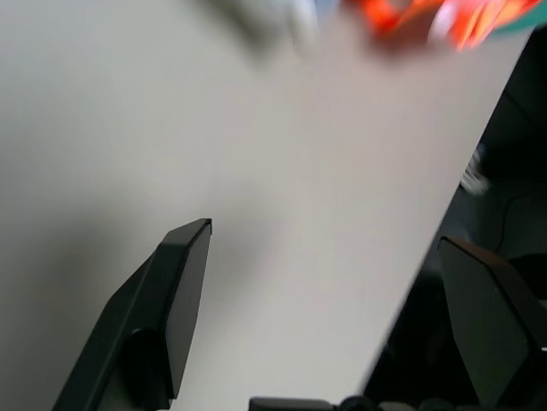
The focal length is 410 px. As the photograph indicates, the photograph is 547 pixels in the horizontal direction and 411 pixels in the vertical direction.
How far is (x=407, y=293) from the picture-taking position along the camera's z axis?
25.7cm

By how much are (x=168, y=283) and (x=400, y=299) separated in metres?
0.202

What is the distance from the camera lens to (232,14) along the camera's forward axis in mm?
238

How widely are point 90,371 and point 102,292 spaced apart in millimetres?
125

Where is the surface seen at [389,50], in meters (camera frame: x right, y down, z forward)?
(0.083, -0.110, 0.288)

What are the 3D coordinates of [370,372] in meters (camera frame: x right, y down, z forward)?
(0.057, 0.099, 0.233)

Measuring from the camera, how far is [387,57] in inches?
11.25

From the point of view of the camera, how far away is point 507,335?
8.3 centimetres

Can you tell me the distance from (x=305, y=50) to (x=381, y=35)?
0.223ft

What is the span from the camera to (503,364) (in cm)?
8.3

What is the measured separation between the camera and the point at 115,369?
6.9 cm

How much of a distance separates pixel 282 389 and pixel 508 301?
0.500 ft

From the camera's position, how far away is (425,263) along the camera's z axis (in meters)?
0.265

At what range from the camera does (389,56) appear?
287mm

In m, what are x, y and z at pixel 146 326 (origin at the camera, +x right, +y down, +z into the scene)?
(-0.024, 0.023, 0.076)

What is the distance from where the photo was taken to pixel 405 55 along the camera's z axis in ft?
0.963

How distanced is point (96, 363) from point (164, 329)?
0.013 metres
